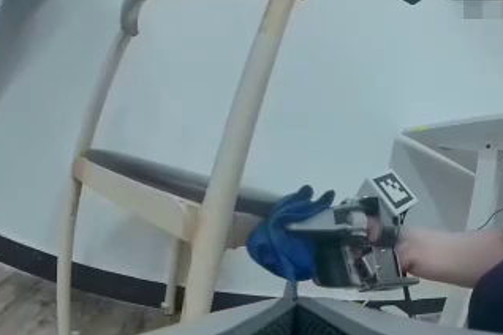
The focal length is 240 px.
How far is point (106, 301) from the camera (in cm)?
54.7
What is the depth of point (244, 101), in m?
0.21
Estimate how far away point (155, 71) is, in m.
0.60
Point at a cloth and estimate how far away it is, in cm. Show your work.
Location: (285, 253)
Endpoints: (276, 274), (298, 191)
Apparent span = √((298 − 276)² + (274 − 191)²) = 86 px
Real span ≈ 10.0 cm
Distance from the camera = focal length × real span / apparent span = 240 × 10.0 / 86 = 27.9 cm
